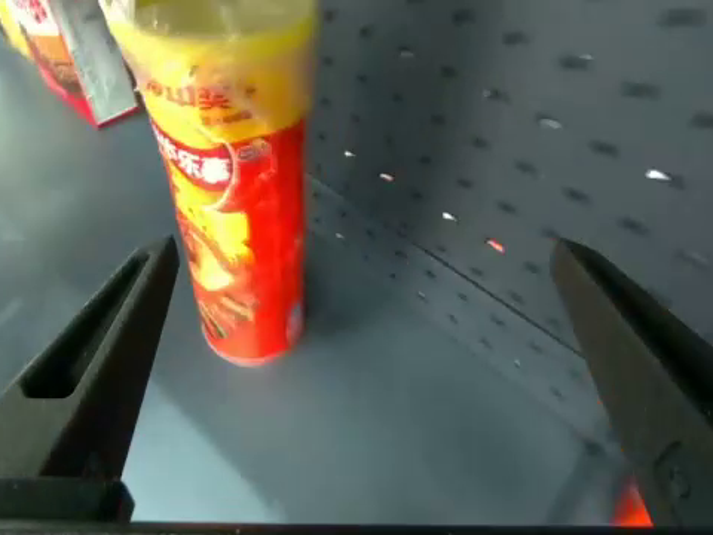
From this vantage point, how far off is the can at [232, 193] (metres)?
0.190 metres
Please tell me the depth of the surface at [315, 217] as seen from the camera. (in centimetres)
36.0 centimetres
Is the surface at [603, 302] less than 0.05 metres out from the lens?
No
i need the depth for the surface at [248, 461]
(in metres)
0.281 metres
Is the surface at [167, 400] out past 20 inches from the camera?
No
